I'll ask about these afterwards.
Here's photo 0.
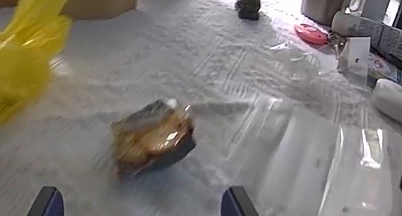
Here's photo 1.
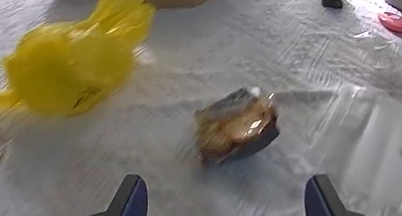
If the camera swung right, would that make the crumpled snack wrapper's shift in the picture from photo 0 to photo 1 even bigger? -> No.
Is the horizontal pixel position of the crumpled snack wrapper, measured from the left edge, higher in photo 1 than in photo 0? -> Yes.
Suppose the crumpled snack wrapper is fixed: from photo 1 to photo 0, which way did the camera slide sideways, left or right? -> Right.
